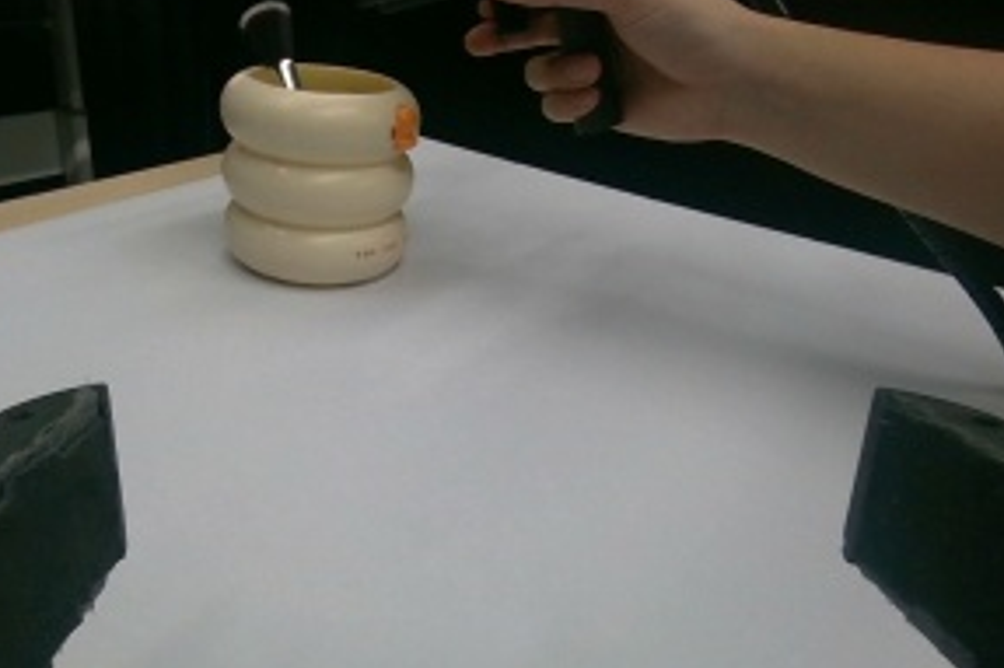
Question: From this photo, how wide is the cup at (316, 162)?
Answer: approx. 0.095 metres

